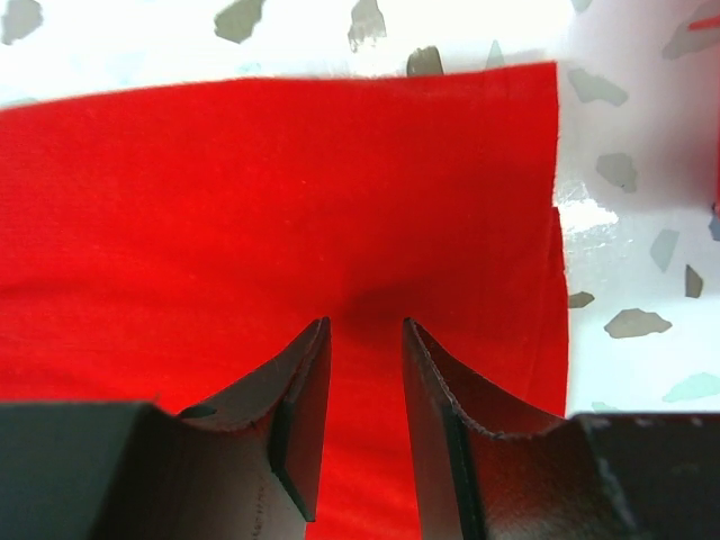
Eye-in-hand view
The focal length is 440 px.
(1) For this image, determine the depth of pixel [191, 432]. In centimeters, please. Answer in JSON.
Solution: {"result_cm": 4.2}
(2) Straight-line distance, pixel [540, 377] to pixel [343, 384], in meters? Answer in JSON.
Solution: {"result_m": 0.075}
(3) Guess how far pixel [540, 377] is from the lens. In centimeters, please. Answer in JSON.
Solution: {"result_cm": 16.0}
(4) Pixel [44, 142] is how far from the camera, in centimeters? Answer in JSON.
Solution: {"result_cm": 15.4}
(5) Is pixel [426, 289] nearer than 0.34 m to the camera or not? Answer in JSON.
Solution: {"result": true}
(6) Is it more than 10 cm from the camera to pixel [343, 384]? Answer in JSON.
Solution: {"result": true}
